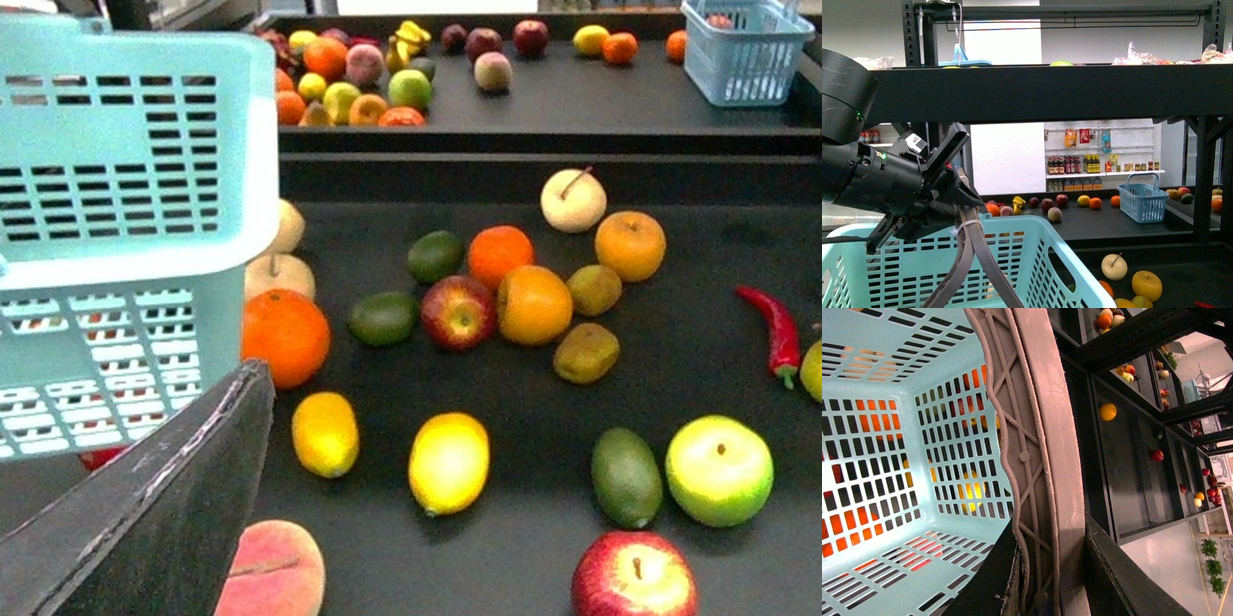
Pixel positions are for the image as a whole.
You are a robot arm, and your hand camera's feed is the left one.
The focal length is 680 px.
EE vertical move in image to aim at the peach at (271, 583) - down
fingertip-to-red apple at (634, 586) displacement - right: 7.9 cm, down: 36.4 cm, forward: 20.1 cm
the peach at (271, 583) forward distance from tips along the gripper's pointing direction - 20.0 cm
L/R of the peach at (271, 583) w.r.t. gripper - left
